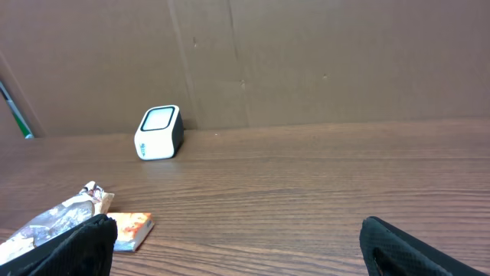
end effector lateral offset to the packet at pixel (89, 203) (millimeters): left 235
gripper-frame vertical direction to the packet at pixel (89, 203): down
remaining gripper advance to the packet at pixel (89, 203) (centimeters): 22.5
